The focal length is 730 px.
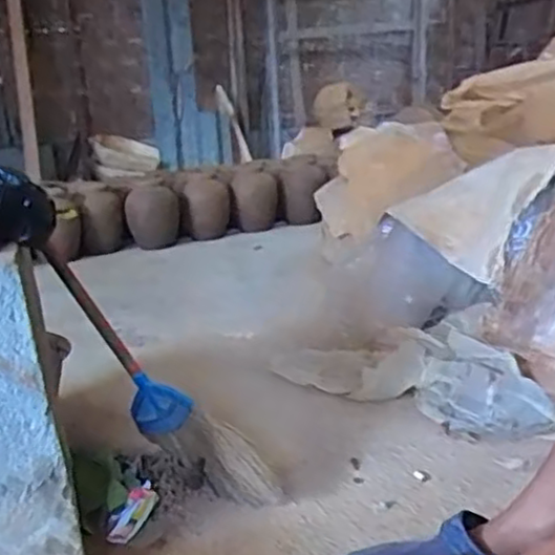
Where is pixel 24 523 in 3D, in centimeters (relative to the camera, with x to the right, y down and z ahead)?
(-28.0, 27.2, 76.0)

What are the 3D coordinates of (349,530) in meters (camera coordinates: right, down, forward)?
(0.095, 0.328, 0.930)

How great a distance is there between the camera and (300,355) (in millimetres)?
1505

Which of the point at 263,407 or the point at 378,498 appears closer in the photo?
the point at 378,498

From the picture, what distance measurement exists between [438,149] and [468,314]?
3.295 ft

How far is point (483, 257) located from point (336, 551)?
66.8cm

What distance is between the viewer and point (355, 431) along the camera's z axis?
1.203 meters

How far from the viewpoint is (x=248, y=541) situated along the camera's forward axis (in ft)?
2.913

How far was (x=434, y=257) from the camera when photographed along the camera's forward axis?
5.130ft

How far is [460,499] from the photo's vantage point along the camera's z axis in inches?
40.33

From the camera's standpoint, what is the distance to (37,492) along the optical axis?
75.6cm

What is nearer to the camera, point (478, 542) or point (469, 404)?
point (478, 542)

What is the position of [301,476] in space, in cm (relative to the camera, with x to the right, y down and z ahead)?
(3.5, 28.4, 102.3)

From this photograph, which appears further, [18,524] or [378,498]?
[378,498]

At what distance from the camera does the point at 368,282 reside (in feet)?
5.374

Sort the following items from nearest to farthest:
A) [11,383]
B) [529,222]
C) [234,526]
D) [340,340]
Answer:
[11,383], [234,526], [529,222], [340,340]

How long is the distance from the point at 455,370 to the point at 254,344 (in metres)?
0.448

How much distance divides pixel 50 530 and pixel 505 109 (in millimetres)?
1237

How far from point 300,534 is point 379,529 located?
0.104m

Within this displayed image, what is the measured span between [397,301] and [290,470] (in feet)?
1.915

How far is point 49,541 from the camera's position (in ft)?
2.509

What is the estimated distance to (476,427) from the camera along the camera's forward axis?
1.159 meters

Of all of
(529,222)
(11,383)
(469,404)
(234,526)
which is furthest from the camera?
(529,222)
